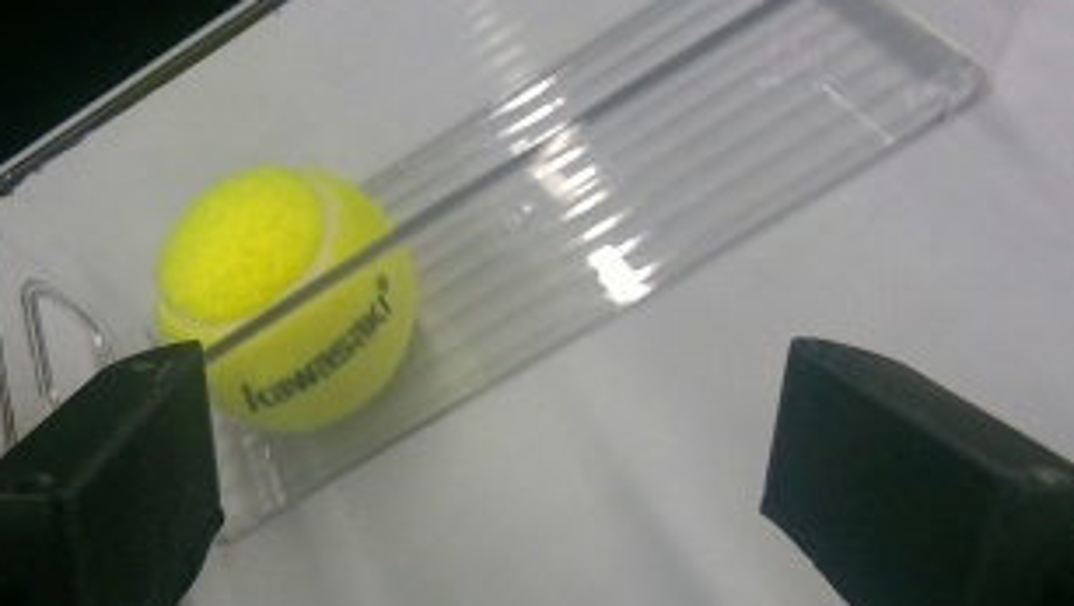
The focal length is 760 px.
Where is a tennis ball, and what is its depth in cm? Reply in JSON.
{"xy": [278, 222], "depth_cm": 17.8}
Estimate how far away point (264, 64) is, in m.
0.314
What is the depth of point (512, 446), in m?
0.207
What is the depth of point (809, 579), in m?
0.168
